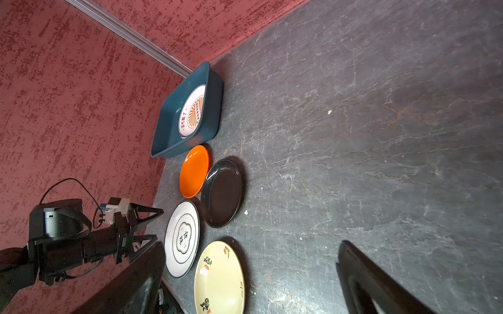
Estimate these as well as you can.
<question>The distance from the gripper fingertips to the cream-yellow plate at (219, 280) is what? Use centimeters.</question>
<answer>about 34.0 centimeters</answer>
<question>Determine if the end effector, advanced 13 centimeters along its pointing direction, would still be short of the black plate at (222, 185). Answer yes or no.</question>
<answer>yes</answer>
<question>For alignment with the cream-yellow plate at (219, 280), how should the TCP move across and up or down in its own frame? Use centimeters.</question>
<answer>left: 5.8 centimeters / down: 29.8 centimeters</answer>
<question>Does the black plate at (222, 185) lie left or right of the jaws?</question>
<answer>left</answer>
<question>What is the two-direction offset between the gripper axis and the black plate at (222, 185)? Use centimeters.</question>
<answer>left: 5.9 centimeters / down: 17.6 centimeters</answer>
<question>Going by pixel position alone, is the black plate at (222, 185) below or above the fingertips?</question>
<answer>above</answer>
